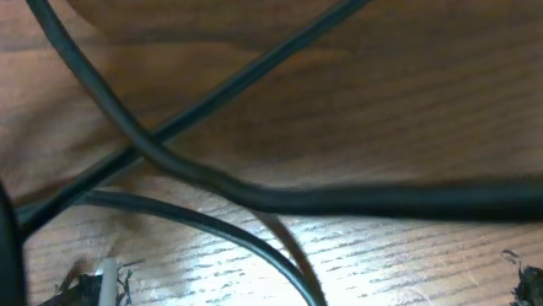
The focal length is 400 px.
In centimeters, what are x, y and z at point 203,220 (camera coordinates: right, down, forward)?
(-2.1, 2.1, 12.5)

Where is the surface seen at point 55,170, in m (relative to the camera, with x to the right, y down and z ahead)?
(-0.064, 0.005, 0.124)

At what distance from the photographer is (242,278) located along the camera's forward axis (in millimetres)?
128

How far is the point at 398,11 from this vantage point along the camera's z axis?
11.4cm

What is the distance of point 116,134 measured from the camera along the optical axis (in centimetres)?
12.2

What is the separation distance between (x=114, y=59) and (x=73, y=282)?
0.07 meters

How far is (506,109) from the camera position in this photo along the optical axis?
117mm

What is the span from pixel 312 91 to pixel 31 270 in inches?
4.07

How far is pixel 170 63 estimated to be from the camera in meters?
0.12

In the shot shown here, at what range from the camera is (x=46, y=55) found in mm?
119

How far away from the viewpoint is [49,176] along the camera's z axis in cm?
12.5

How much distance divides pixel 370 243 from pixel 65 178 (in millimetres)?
96

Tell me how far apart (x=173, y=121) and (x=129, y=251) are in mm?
44

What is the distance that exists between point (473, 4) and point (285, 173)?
0.07 metres

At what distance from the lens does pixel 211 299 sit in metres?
0.13

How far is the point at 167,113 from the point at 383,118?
0.211ft

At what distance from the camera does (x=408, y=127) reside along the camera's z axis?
0.12 metres

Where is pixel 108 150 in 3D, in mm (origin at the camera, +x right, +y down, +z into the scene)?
(-48, -1, 123)
